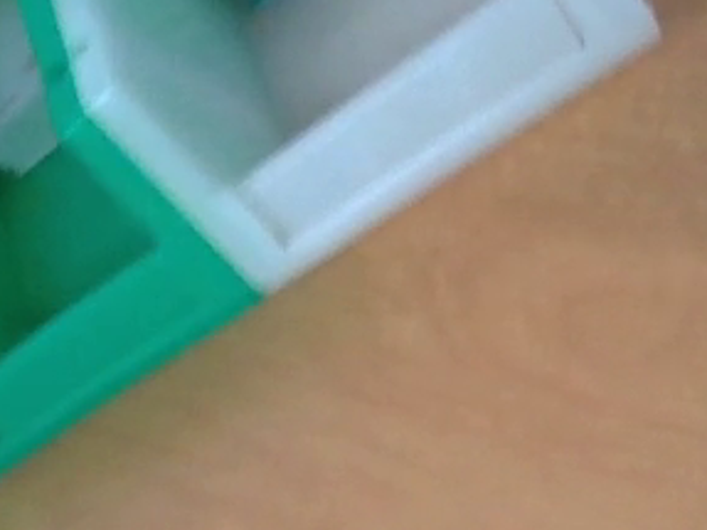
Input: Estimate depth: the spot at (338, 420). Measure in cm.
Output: Around 27.3 centimeters.
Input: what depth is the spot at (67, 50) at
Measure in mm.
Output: Around 243 millimeters.
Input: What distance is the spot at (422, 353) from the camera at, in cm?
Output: Around 26.3 centimeters.
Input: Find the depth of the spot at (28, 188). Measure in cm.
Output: Around 36.2 centimeters.
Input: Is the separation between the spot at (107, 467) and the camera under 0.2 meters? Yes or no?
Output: No.
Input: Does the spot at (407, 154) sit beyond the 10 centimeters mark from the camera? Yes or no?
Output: Yes.
